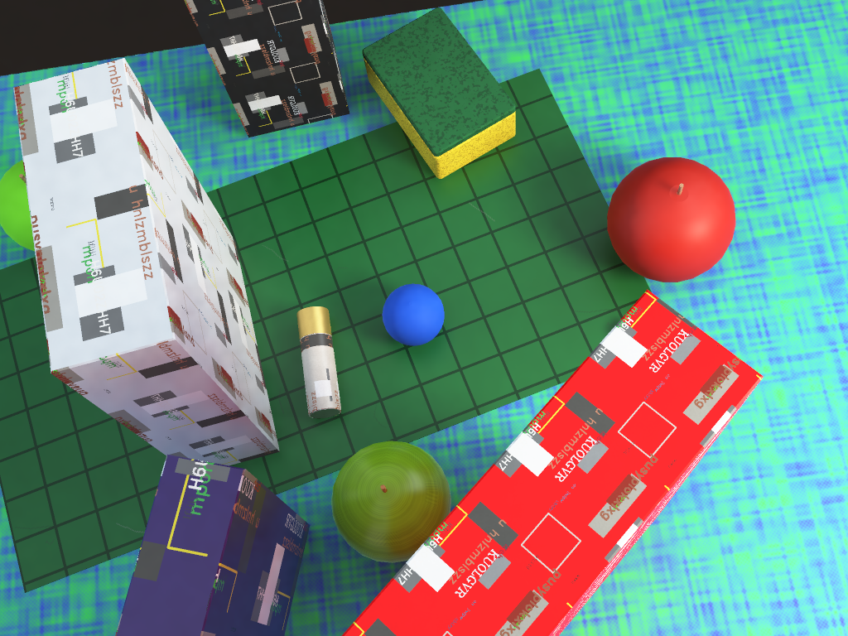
> At what distance from the camera does the box near (138, 271) appear, in mm? Just the number.
471
> In this image, is the ball near (413, 315) over 1000 millimeters away from the camera? Answer yes or no.
no
> Please compute the straight-line distance between the surface at (713, 238) and the sponge near (440, 92). (Unit: mm) Just the number.
208
> depth from camera for the sponge near (440, 92)
(Unit: mm) Just the number.
701
> Depth reading at the battery near (319, 363), in mm? Just the number.
659
